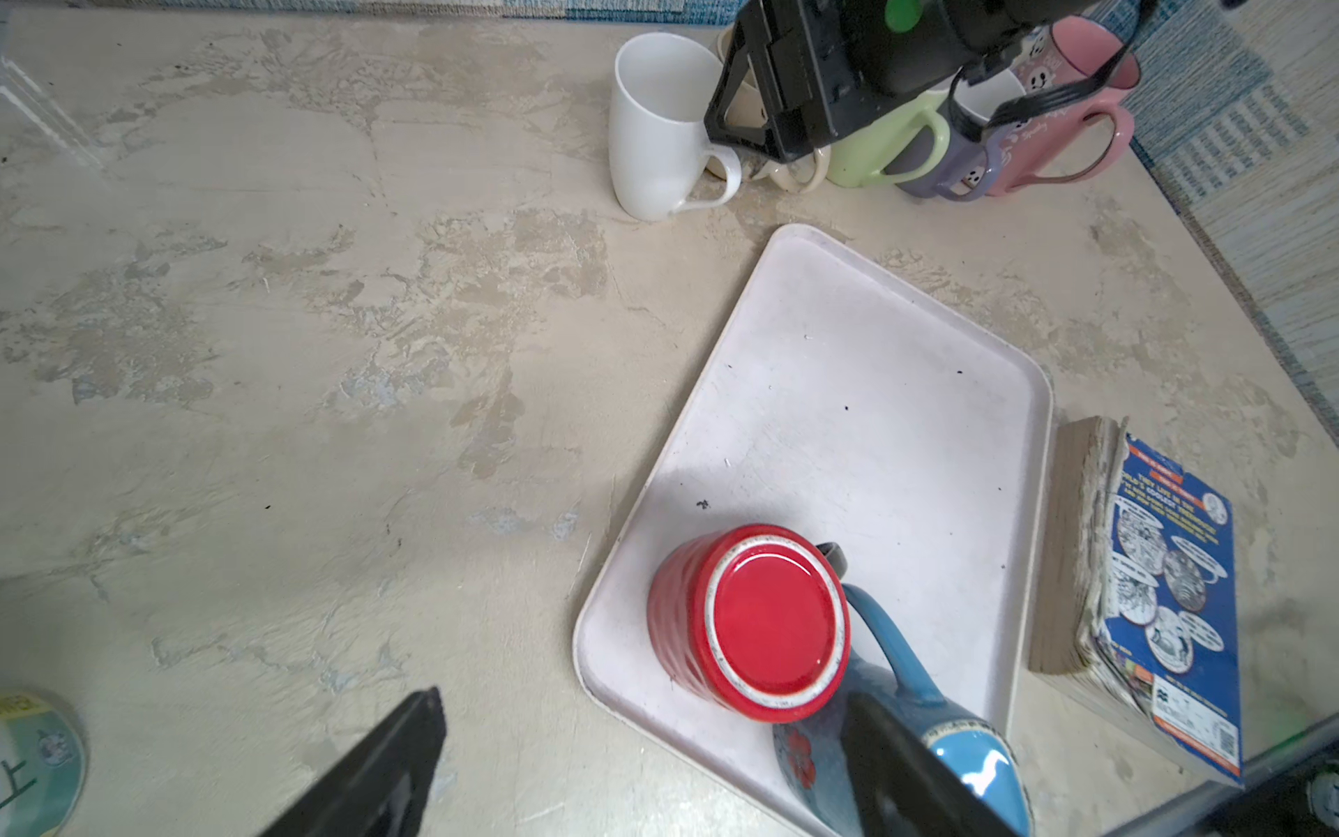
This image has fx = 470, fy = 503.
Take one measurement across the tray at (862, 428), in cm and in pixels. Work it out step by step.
Physical span ~ 27.3 cm
Edge pixels: (660, 454), (1022, 638)
Apparent span = sqrt((1022 - 660)**2 + (638 - 454)**2) = 406 px
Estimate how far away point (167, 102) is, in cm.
36.2
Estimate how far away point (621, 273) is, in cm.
37.7
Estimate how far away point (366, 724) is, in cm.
25.0
